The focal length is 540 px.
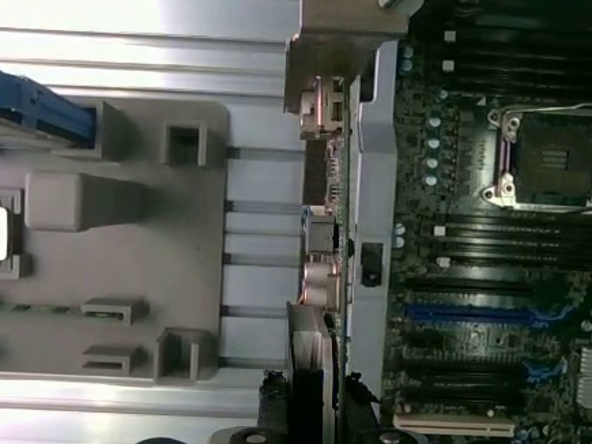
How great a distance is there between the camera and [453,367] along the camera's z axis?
0.394m

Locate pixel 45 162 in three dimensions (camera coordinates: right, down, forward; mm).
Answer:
(-184, -43, 390)

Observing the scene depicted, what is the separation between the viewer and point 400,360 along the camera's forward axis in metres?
0.393

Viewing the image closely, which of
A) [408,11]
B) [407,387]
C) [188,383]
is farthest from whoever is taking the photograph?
[407,387]

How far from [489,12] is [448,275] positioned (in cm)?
18.3

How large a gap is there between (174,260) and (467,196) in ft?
0.721

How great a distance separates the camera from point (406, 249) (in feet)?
1.280

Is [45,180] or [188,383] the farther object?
[188,383]

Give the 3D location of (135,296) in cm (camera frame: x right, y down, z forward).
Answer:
(-12.0, 5.6, 39.8)

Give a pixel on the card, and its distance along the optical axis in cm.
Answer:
(315, 349), 14.6 cm

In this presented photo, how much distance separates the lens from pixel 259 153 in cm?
40.3

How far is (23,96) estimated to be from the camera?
25.3cm

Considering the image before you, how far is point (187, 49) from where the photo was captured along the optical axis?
39.9 cm

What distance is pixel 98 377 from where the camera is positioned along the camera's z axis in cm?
40.5

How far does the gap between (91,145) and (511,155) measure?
29.3cm

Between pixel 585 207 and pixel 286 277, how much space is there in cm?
22.5

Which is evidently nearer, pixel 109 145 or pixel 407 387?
pixel 109 145

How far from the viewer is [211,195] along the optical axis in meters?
0.398
